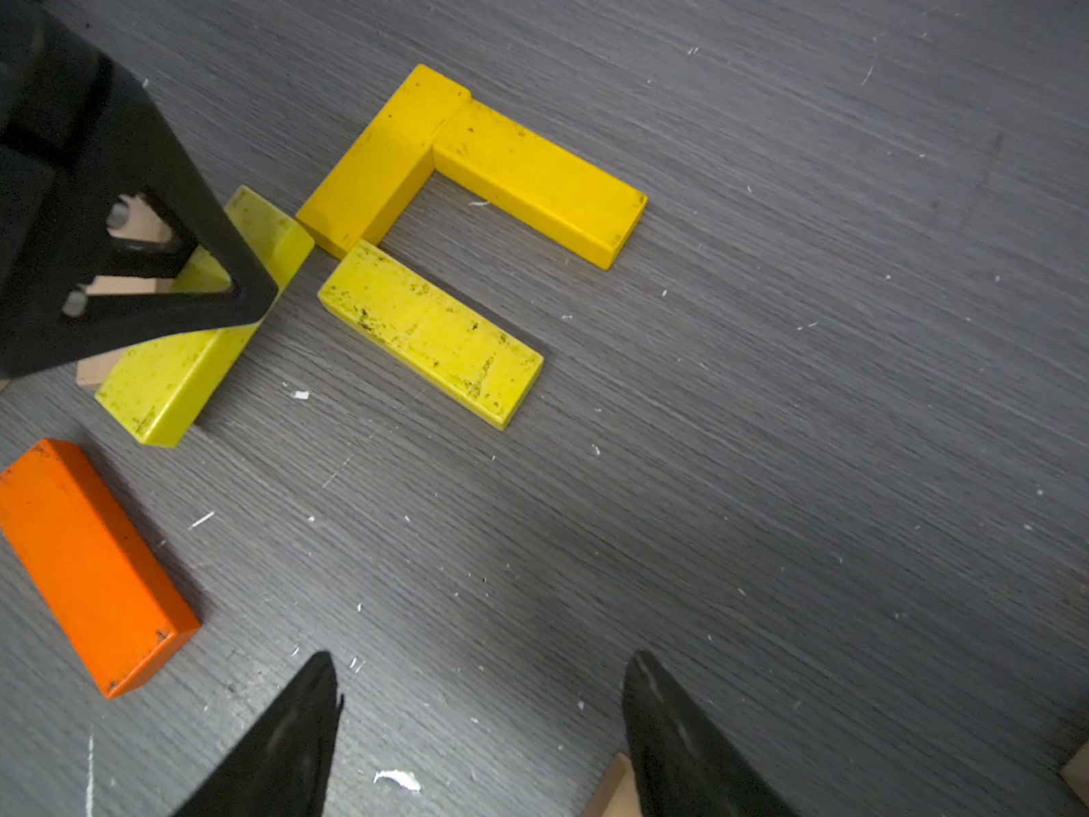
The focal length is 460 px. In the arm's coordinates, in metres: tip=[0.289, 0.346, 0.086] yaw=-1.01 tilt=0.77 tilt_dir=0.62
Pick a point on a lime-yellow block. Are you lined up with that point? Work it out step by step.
Lime-yellow block: at (474, 361)
Going straight down, the gripper lands at: (506, 628)
Offset right in the picture ≈ -0.011 m
Offset up in the picture ≈ 0.087 m
Picture right, in the arm's axes = (cos(yaw), sin(yaw)) = (cos(-1.01), sin(-1.01)) = (0.532, -0.847)
Picture up, in the arm's axes = (-sin(yaw), cos(yaw)) = (0.847, 0.532)
Move = offset right × picture right + offset up × picture up = -0.011 × (0.532, -0.847) + 0.087 × (0.847, 0.532) = (0.068, 0.056) m
Goal = tip + move = (0.289, 0.346) + (0.068, 0.056) = (0.357, 0.402) m
Length of the move = √(0.068² + 0.056²) = 0.088 m
Lined up (within 0.02 m)? 0.088 ≥ 0.02, so no
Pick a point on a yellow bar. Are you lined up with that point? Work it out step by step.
Yellow bar: at (510, 165)
Going straight down, the gripper lands at: (506, 628)
Offset right in the picture ≈ 0.003 m
Offset up in the picture ≈ 0.170 m
Picture right, in the arm's axes = (cos(yaw), sin(yaw)) = (cos(-1.01), sin(-1.01)) = (0.532, -0.847)
Picture up, in the arm's axes = (-sin(yaw), cos(yaw)) = (0.847, 0.532)
Move = offset right × picture right + offset up × picture up = 0.003 × (0.532, -0.847) + 0.170 × (0.847, 0.532) = (0.146, 0.088) m
Goal = tip + move = (0.289, 0.346) + (0.146, 0.088) = (0.435, 0.434) m
Length of the move = √(0.146² + 0.088²) = 0.170 m
Lined up (within 0.02 m)? 0.170 ≥ 0.02, so no
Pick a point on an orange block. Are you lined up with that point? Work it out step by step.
Orange block: at (125, 617)
Going straight down, the gripper lands at: (506, 628)
Offset right in the picture ≈ -0.128 m
Offset up in the picture ≈ 0.003 m
Picture right, in the arm's axes = (cos(yaw), sin(yaw)) = (cos(-1.01), sin(-1.01)) = (0.532, -0.847)
Picture up, in the arm's axes = (-sin(yaw), cos(yaw)) = (0.847, 0.532)
Move = offset right × picture right + offset up × picture up = -0.128 × (0.532, -0.847) + 0.003 × (0.847, 0.532) = (-0.066, 0.110) m
Goal = tip + move = (0.289, 0.346) + (-0.066, 0.110) = (0.223, 0.456) m
Length of the move = √((-0.066)² + 0.110²) = 0.128 m
Lined up (within 0.02 m)? 0.128 ≥ 0.02, so no
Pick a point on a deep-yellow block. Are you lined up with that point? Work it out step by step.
Deep-yellow block: at (384, 168)
Going straight down, the gripper lands at: (506, 628)
Offset right in the picture ≈ -0.052 m
Offset up in the picture ≈ 0.172 m
Picture right, in the arm's axes = (cos(yaw), sin(yaw)) = (cos(-1.01), sin(-1.01)) = (0.532, -0.847)
Picture up, in the arm's axes = (-sin(yaw), cos(yaw)) = (0.847, 0.532)
Move = offset right × picture right + offset up × picture up = -0.052 × (0.532, -0.847) + 0.172 × (0.847, 0.532) = (0.118, 0.136) m
Goal = tip + move = (0.289, 0.346) + (0.118, 0.136) = (0.407, 0.482) m
Length of the move = √(0.118² + 0.136²) = 0.180 m
Lined up (within 0.02 m)? 0.180 ≥ 0.02, so no
